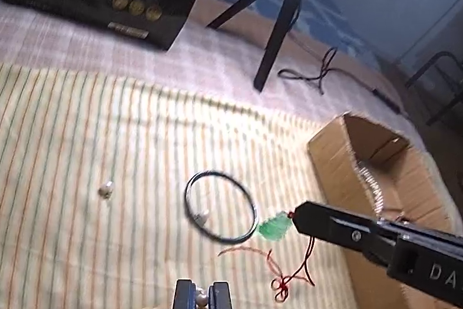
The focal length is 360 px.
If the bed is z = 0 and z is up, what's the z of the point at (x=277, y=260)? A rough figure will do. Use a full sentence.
Relative to the bed, the height of the point at (x=277, y=260) is 0 centimetres.

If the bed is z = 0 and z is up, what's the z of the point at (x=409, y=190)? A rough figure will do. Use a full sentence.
Relative to the bed, the height of the point at (x=409, y=190) is 3 centimetres.

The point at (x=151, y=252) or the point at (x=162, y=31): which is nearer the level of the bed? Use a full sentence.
Of the point at (x=151, y=252) and the point at (x=162, y=31), the point at (x=151, y=252) is lower.

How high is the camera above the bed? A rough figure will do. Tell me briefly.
The camera is 24 centimetres above the bed.

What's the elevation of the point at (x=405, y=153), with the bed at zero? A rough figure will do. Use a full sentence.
Measured up from the bed, the point at (x=405, y=153) is at 5 centimetres.

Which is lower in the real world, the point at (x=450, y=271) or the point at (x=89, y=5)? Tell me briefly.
The one that's lower is the point at (x=89, y=5).

